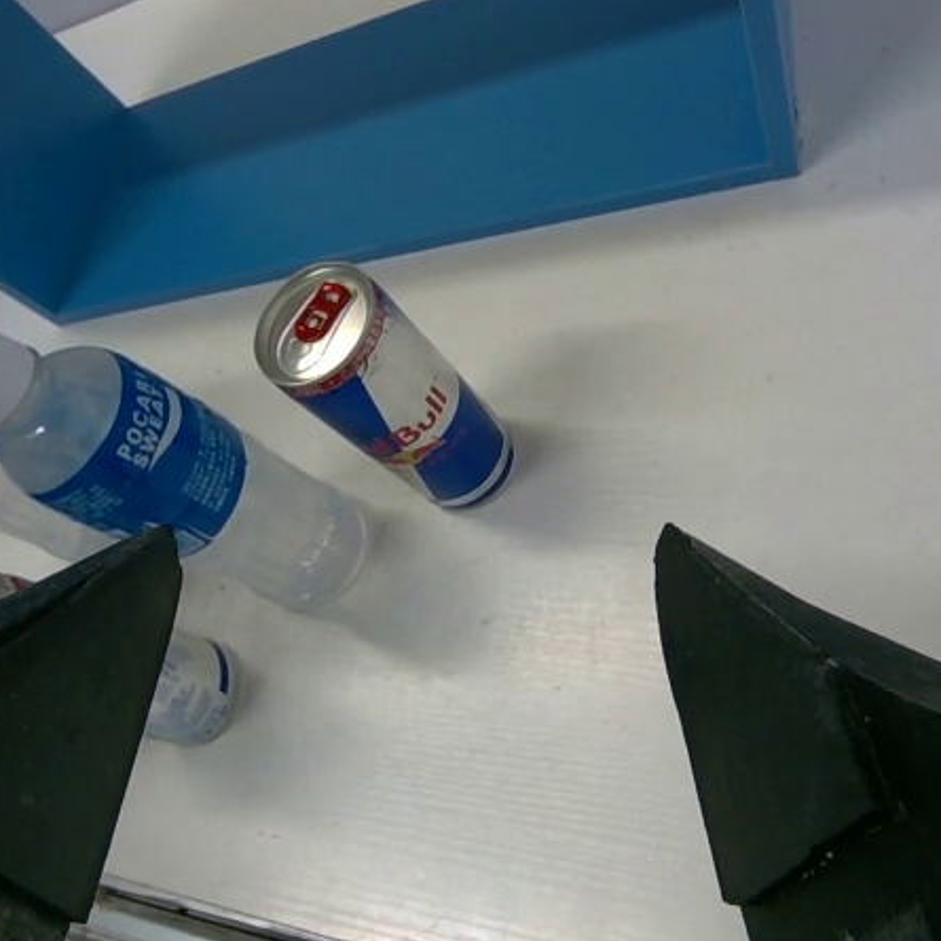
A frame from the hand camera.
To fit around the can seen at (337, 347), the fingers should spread 5cm.
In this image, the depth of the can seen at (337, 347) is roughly 29cm.
